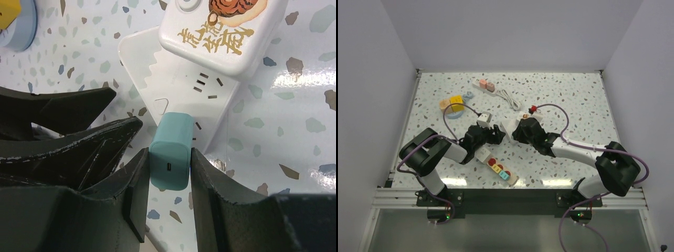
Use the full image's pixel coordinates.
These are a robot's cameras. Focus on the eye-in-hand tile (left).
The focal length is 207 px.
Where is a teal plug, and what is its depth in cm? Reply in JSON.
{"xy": [170, 149], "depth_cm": 13.0}
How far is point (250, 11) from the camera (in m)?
0.097
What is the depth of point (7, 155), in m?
0.127
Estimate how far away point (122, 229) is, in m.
0.072
